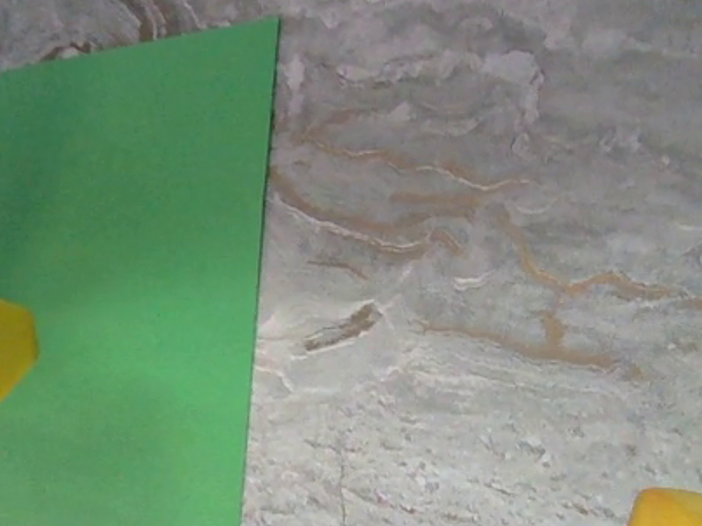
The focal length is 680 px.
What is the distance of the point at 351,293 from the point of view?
174 mm

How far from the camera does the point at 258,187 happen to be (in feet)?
0.631

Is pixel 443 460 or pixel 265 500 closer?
pixel 443 460

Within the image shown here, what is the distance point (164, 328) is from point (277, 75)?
0.278 feet

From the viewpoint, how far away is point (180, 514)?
7.96 inches

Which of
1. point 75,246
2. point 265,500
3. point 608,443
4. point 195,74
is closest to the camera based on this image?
point 608,443

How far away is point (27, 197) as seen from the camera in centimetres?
25.3

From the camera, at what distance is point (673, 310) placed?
136mm

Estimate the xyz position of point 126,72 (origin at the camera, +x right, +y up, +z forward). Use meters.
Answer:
(-0.077, 0.065, 0.226)

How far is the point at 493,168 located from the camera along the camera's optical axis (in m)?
0.157

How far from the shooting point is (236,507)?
0.191 metres

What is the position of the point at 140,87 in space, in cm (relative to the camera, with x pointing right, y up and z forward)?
(-7.0, 5.8, 22.1)

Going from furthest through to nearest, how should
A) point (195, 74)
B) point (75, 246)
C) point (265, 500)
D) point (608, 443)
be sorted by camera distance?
point (75, 246) → point (195, 74) → point (265, 500) → point (608, 443)

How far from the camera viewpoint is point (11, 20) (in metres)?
0.266

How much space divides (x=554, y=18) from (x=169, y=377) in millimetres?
145

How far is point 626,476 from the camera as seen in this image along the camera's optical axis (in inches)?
5.48

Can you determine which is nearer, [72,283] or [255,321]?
[255,321]

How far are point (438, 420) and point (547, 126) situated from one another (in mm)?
70

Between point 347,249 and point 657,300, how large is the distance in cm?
7.2

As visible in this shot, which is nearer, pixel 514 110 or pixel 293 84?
pixel 514 110

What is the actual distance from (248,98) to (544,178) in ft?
0.293

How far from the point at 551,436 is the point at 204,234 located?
0.368ft

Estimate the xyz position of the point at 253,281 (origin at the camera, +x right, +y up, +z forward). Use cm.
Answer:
(-2.8, -0.5, 19.2)
